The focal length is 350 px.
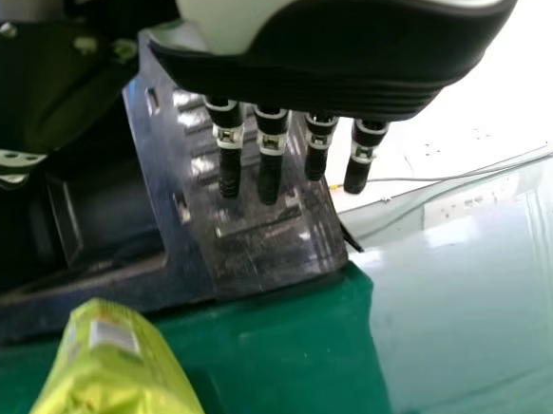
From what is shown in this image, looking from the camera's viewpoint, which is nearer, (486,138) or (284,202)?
(284,202)

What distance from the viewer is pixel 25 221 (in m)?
0.473

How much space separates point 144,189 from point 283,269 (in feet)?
1.193

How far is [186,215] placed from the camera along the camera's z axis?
267 mm

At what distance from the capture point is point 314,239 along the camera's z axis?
9.73 inches

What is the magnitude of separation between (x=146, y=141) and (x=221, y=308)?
0.141 m

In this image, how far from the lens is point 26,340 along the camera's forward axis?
0.948ft

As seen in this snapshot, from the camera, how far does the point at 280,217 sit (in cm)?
24.6

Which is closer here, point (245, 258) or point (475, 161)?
point (245, 258)

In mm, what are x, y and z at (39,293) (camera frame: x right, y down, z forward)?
(-218, 80, 282)

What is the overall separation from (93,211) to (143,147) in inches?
13.93

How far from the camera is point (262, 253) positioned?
24.8 cm

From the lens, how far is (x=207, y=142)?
0.794ft

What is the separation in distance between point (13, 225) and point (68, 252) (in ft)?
0.355

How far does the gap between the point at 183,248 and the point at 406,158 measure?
0.534 m

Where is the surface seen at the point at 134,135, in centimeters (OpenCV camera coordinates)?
(-11.3, -5.6, 26.6)

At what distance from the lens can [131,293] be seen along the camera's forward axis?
0.905 ft

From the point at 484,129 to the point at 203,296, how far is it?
0.655m

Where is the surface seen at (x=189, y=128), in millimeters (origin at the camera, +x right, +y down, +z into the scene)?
(-61, -54, 241)

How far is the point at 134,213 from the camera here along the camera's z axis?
21.27 inches
